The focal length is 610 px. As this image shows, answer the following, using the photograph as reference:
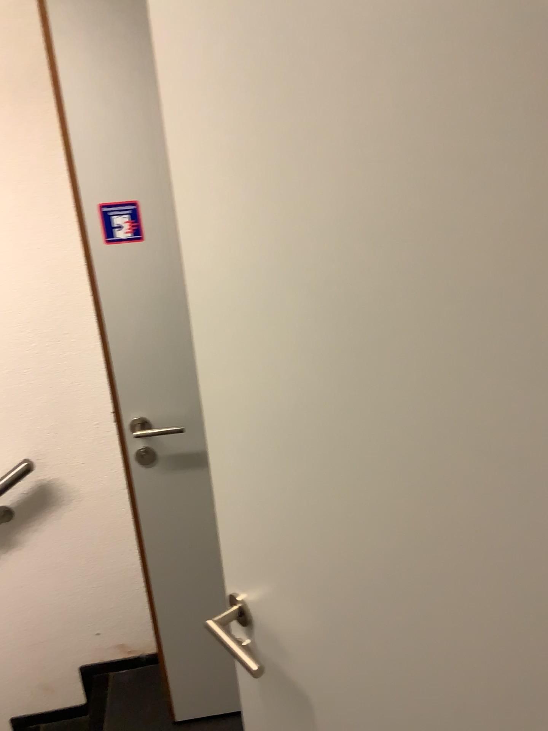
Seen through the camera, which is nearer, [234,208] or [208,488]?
[234,208]

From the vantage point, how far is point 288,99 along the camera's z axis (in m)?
0.55

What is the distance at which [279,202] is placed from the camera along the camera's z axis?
59 centimetres

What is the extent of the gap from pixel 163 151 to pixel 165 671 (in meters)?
1.48

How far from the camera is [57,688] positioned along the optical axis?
6.86 ft

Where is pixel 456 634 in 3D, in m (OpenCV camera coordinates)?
(0.17, 0.25, 0.55)

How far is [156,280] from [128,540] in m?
0.94

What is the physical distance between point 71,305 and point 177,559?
77cm

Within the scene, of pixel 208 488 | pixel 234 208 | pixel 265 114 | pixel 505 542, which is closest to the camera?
pixel 505 542

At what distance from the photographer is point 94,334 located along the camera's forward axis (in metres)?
1.71

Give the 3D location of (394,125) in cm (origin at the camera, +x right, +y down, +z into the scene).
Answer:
(9, -18, 46)

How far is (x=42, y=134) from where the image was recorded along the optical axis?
1.52m

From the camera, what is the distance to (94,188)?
4.46 ft

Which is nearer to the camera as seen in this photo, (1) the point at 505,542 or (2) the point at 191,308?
(1) the point at 505,542

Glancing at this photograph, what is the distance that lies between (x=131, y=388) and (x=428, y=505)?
1.11 meters

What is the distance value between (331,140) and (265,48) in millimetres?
119

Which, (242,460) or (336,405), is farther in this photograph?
(242,460)

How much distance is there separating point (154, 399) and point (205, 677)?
901 millimetres

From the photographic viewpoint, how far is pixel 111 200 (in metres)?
1.37

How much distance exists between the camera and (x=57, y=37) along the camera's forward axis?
4.13 ft

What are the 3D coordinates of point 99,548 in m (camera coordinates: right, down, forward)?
(-0.56, 0.62, 1.96)

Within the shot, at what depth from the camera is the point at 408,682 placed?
625 millimetres

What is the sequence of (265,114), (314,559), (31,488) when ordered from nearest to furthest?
(265,114), (314,559), (31,488)
